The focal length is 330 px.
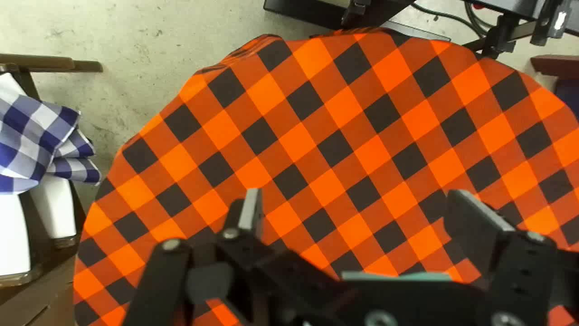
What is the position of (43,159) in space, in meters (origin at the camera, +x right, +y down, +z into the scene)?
(-0.564, -0.010, 0.759)

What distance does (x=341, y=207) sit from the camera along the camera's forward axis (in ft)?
1.640

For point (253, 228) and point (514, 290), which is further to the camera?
point (253, 228)

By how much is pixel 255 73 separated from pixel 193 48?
87.1 cm

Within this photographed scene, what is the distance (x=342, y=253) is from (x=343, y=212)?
0.222 ft

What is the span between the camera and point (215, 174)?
1.619ft

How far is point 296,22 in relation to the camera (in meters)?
1.184

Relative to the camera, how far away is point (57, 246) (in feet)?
2.859

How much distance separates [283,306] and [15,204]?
851 millimetres

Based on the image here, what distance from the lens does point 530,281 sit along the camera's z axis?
0.088 meters

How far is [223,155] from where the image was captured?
1.598 ft

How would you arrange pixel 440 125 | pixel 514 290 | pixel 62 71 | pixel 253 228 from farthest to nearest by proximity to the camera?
pixel 62 71 > pixel 440 125 > pixel 253 228 > pixel 514 290

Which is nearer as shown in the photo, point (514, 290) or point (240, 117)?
point (514, 290)

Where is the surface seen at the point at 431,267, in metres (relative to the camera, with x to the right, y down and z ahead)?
(0.220, 0.162, 0.519)

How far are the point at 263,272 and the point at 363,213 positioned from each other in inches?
16.87

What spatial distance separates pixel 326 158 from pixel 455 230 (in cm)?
33.5

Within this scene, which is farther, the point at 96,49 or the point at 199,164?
the point at 96,49

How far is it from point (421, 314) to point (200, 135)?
0.437 m

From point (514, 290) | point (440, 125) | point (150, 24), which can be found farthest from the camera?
point (150, 24)

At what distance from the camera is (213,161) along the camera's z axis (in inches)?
19.28

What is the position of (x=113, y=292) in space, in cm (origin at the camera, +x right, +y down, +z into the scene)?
(-28.8, 21.0, 54.1)

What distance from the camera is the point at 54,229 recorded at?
0.863 m

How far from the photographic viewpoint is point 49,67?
99.4cm
